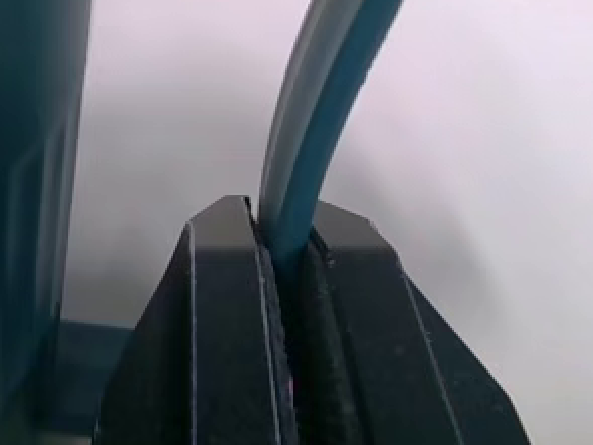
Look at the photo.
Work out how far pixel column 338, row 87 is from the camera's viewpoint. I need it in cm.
Somewhere near 7.2 centimeters.

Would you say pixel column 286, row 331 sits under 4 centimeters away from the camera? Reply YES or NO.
NO

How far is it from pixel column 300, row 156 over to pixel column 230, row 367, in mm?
Just about 22 millimeters.

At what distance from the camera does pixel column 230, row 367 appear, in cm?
Approximately 6.5 centimeters.

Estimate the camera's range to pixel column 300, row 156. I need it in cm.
The camera is 7.6 centimeters from pixel column 300, row 156.

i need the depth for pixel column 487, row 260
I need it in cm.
Close to 14.8 centimeters.

